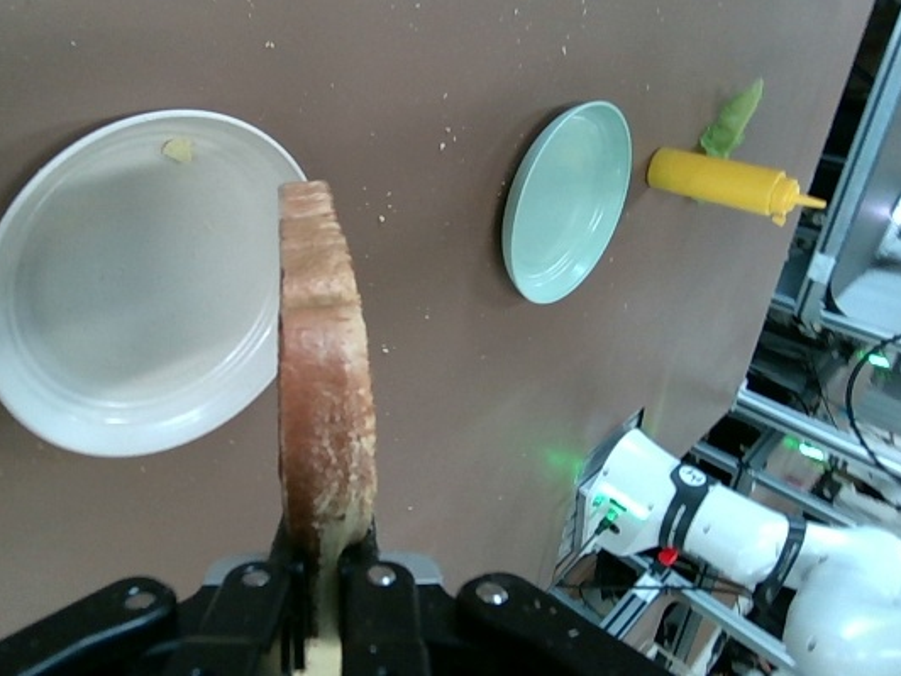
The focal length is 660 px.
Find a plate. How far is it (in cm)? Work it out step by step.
Pixel: (126, 304)
Endpoints: (109, 455), (156, 113)
Apparent size = √((156 − 109)² + (455 − 113)²) = 345 px
Physical size ≈ 19.0 cm
Distance from the camera = focal length × physical size ÷ apparent size = 660 × 19.0 ÷ 345 = 36.3 cm
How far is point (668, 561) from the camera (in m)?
0.974
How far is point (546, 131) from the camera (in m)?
0.572
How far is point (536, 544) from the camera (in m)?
0.949
